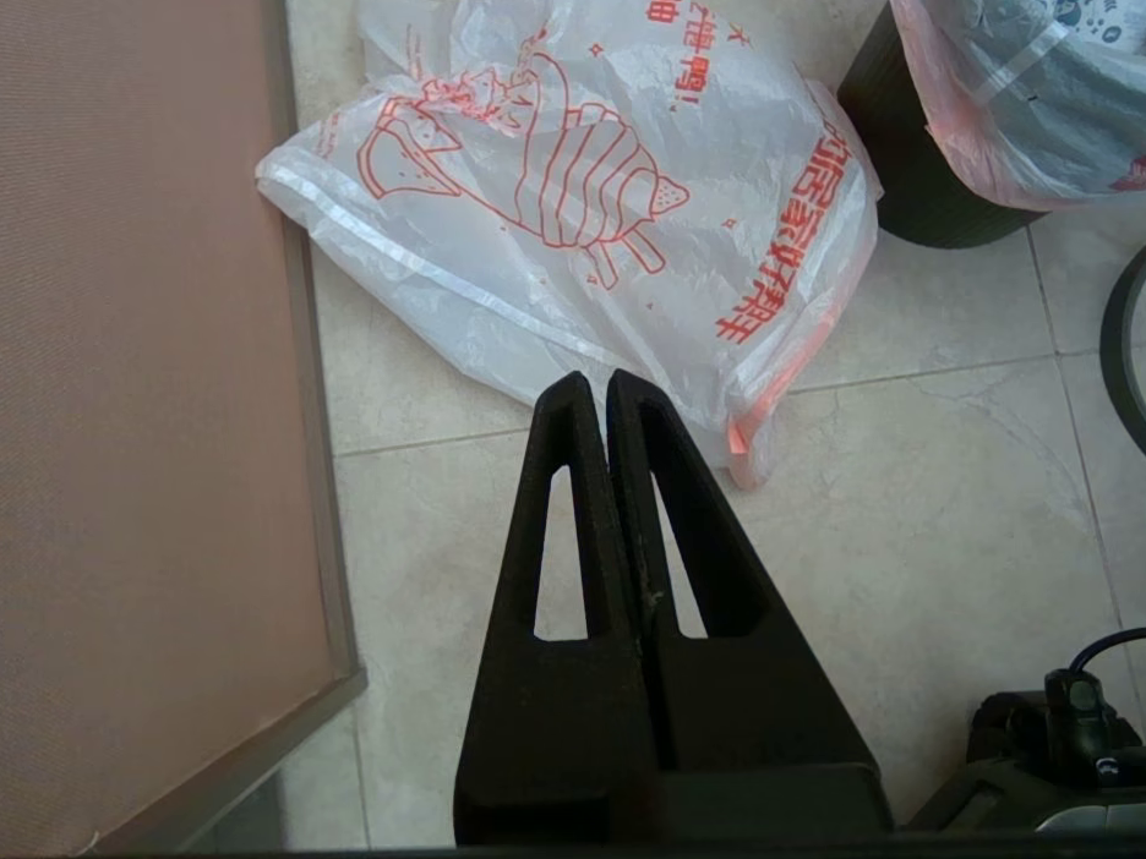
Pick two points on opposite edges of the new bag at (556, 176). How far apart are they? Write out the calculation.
Real span: about 39.9 cm
Edge pixels: (361, 88), (845, 308)
Apparent span = sqrt((845 - 361)^2 + (308 - 88)^2) = 532 px
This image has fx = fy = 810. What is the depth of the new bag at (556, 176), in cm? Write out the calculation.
Depth = focal length * real span / apparent span = 810 * 39.9 / 532 = 60.8 cm
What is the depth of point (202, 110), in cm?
51.2
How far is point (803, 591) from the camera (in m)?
0.65
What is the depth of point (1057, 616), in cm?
64.5
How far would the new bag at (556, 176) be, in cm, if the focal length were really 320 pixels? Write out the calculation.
Depth = focal length * real span / apparent span = 320 * 39.9 / 532 = 24.0 cm
